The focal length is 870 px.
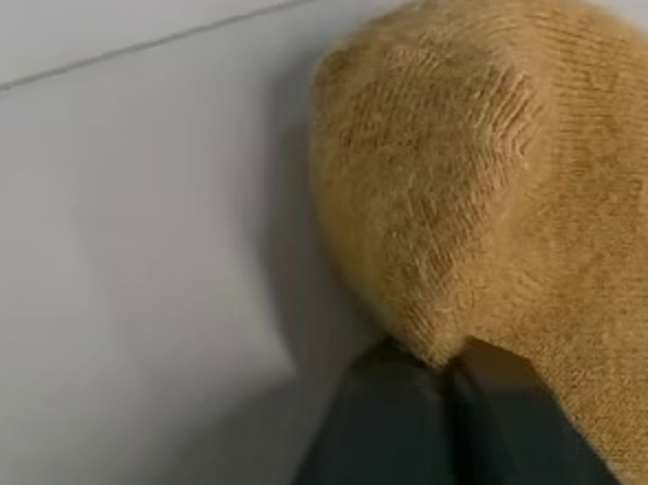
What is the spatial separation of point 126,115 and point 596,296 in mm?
65

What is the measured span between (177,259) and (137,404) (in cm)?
1.9

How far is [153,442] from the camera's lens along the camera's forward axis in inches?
3.60

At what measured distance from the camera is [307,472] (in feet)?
0.229

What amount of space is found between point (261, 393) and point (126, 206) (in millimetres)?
29

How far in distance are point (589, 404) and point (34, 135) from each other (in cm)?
7.5

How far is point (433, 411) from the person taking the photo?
0.074 m

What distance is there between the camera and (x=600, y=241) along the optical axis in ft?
0.375

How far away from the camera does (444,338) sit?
8.6 cm

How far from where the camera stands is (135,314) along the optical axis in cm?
9.9

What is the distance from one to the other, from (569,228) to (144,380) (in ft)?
0.190

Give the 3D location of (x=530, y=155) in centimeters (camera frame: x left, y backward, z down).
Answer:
(-2.4, -10.0, -1.0)

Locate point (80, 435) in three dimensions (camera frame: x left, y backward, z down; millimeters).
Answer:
(25, -90, 20)

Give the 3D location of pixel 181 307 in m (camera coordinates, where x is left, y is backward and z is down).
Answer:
(0.016, -0.101, 0.008)

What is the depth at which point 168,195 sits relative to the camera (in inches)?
4.29

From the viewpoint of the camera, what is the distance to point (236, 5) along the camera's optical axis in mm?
133

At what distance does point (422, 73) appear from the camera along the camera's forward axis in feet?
0.329

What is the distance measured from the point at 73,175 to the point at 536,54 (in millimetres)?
60
